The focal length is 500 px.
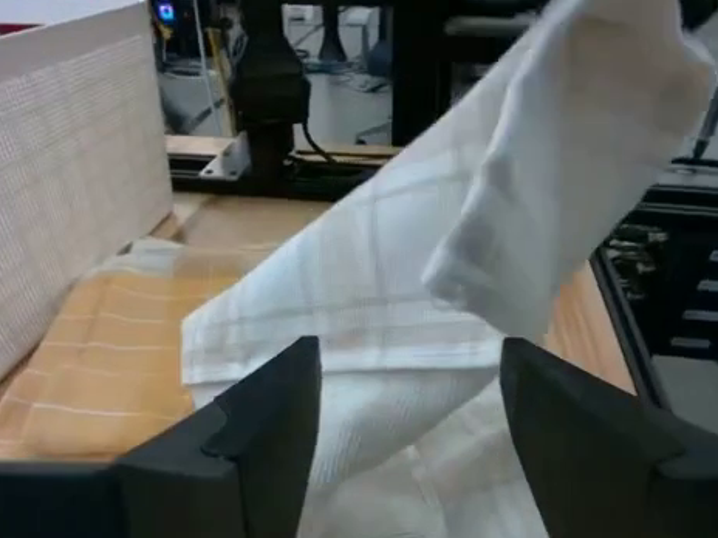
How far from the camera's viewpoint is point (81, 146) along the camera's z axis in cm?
40.8

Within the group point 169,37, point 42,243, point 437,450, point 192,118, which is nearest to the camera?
point 437,450

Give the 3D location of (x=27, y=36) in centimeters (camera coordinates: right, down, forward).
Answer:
(-22.2, -15.6, 33.5)

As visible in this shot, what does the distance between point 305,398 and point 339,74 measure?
3789mm

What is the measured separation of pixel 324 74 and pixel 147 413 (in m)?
3.62

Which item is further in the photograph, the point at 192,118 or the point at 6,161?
the point at 192,118

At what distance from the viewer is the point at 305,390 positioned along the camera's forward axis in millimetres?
86

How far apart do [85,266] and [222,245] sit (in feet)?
0.43

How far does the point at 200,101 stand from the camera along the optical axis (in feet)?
11.20

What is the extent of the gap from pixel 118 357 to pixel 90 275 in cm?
11.3

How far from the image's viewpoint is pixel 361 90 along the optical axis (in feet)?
10.66

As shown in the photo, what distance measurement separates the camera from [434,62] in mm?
792

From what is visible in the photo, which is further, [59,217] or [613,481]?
[59,217]

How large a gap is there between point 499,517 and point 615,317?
23.0cm

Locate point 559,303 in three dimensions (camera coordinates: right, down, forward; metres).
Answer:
(0.181, 0.031, 0.448)

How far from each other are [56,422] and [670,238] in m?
0.60

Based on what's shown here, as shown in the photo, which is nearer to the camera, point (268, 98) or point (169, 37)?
point (268, 98)

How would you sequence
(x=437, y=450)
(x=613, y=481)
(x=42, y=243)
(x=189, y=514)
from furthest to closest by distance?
(x=42, y=243) → (x=437, y=450) → (x=613, y=481) → (x=189, y=514)

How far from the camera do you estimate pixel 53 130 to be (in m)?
0.38

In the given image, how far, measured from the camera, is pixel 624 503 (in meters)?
0.06

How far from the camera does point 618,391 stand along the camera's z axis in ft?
0.25

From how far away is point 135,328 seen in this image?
0.38 meters

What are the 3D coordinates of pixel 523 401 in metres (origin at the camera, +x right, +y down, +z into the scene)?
(0.030, 0.024, 0.091)
